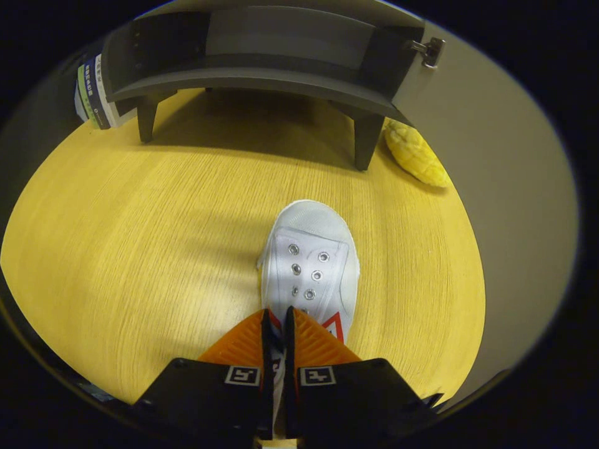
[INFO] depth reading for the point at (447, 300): 0.193 meters
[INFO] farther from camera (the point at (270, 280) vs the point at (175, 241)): the point at (175, 241)
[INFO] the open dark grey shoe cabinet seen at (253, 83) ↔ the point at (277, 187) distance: 0.134 meters
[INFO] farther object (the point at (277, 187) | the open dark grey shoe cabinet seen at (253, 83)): the point at (277, 187)
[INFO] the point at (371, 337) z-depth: 0.161 meters
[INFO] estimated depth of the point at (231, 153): 0.243 meters
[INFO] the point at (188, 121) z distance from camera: 0.272 meters
